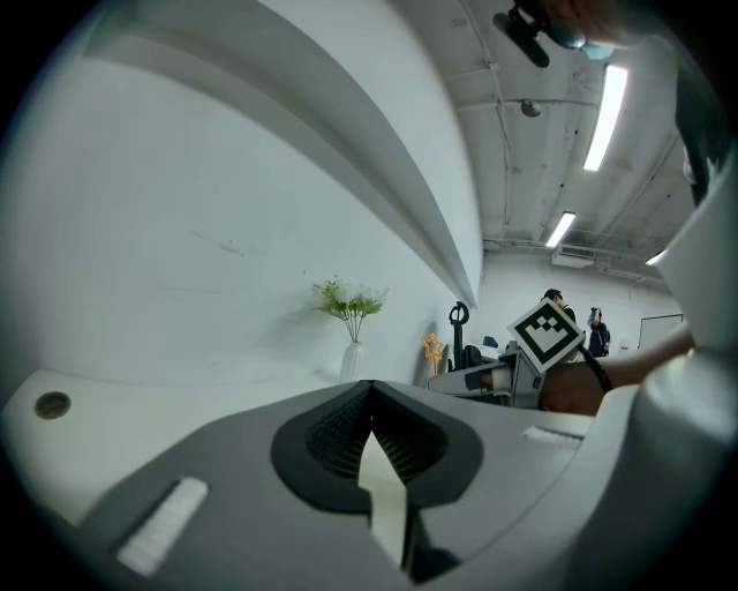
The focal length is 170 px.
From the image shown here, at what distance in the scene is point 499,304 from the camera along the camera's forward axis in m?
3.893

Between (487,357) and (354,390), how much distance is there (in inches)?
69.28

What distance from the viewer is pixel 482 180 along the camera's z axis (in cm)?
206.7

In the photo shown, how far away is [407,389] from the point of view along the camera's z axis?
9.4 cm

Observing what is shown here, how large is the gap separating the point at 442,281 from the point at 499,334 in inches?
147.49

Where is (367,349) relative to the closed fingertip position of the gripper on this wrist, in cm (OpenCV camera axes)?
(-1.6, 16.3, 56.0)

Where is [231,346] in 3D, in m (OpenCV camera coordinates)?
(-0.282, 0.107, 0.293)

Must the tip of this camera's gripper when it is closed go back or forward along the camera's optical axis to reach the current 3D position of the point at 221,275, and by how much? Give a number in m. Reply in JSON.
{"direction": "forward", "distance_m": 0.160}

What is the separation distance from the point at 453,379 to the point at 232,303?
1.307ft

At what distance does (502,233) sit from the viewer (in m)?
3.175

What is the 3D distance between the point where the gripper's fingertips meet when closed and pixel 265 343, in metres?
0.350

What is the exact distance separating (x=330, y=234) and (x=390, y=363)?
675mm

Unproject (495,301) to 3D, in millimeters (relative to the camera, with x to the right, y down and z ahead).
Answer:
(3290, 191, 3972)

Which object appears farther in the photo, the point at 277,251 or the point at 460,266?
the point at 460,266

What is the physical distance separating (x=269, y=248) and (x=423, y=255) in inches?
35.00

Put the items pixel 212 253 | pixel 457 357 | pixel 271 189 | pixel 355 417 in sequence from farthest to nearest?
pixel 457 357 > pixel 271 189 > pixel 212 253 > pixel 355 417

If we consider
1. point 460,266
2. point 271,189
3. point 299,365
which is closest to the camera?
point 271,189

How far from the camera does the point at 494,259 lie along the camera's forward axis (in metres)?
4.113

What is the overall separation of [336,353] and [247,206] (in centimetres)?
46.5

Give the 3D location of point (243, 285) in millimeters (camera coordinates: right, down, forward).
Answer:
(-252, -18, 306)

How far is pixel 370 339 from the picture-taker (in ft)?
2.223

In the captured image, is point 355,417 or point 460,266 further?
point 460,266

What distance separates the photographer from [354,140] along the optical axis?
43.3 centimetres

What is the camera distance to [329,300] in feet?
1.183

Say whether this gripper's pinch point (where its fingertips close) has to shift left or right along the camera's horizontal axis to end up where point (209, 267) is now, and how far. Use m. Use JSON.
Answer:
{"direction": "left", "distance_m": 0.299}

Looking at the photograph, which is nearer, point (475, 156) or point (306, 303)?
point (306, 303)

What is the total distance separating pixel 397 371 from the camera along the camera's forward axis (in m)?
0.926
